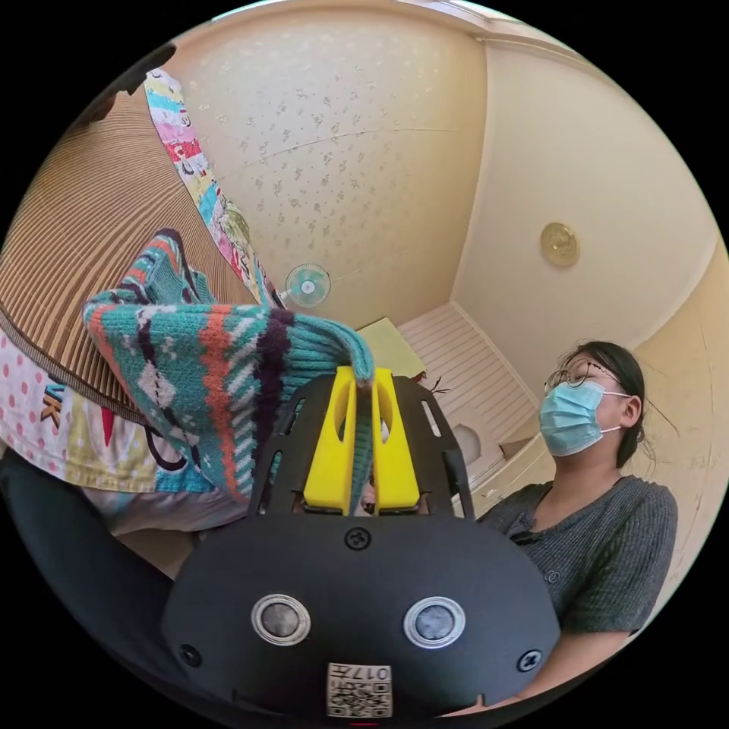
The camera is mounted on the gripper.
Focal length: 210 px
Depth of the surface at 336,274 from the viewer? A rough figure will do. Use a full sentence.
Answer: The image puts the surface at 336,274 at a depth of 2.4 metres.
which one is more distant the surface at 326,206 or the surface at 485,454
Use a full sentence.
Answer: Looking at the surface at 326,206 and the surface at 485,454, the one further back is the surface at 485,454.
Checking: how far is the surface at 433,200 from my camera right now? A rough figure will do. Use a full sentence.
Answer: From the look of it, the surface at 433,200 is 2.0 metres from the camera.
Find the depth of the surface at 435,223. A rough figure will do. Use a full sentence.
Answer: From the viewpoint of this photo, the surface at 435,223 is 2.3 metres away.
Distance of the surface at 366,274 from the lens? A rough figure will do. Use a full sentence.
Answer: The surface at 366,274 sits 2.6 metres from the camera.
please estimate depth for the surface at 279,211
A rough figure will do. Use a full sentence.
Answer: The image puts the surface at 279,211 at a depth of 1.5 metres.
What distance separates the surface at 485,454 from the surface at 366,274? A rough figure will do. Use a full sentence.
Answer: The surface at 485,454 and the surface at 366,274 are 3.1 metres apart.
